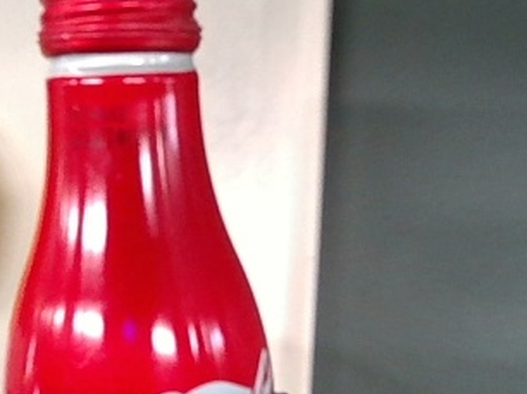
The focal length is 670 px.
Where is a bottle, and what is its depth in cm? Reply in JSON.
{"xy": [140, 377], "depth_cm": 10.1}
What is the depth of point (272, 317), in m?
0.268
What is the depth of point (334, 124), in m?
0.263
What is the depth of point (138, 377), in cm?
10.1
